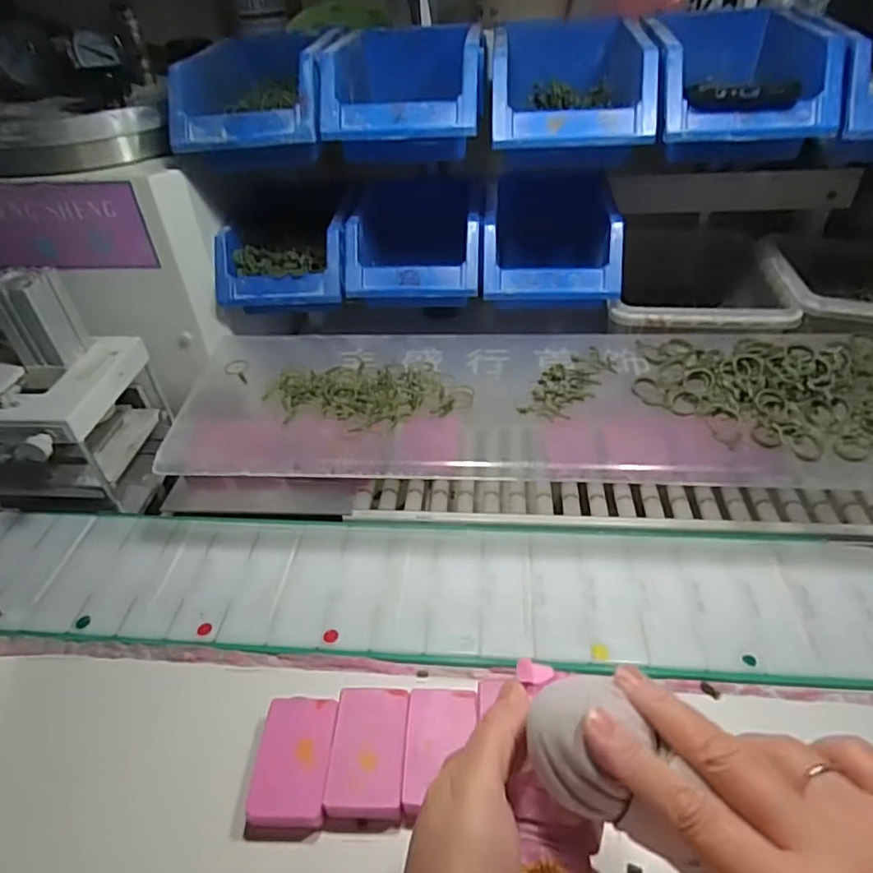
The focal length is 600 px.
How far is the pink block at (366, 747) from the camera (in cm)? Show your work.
Edge pixels: (370, 688), (360, 821)
Actual size ≈ 8.1 cm
Size in the image = √((370 − 360)² + (821 − 688)²) = 133 px
Distance = focal length × actual size / size in the image = 600 × 8.1 / 133 = 36.5 cm
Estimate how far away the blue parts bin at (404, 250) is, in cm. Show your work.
Edge pixels: (344, 242), (480, 242)
Actual size ≈ 13.9 cm
Size in the image = 480 − 344 = 136 px
Distance = focal length × actual size / size in the image = 600 × 13.9 / 136 = 61.3 cm
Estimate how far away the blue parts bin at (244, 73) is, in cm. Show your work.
Edge pixels: (167, 99), (318, 99)
Actual size ≈ 13.5 cm
Size in the image = 318 − 167 = 151 px
Distance = focal length × actual size / size in the image = 600 × 13.5 / 151 = 53.6 cm
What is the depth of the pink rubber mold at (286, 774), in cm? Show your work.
Edge pixels: (299, 696), (282, 833)
Actual size ≈ 8.3 cm
Size in the image = √((299 − 282)² + (833 − 696)²) = 138 px
Distance = focal length × actual size / size in the image = 600 × 8.3 / 138 = 36.1 cm
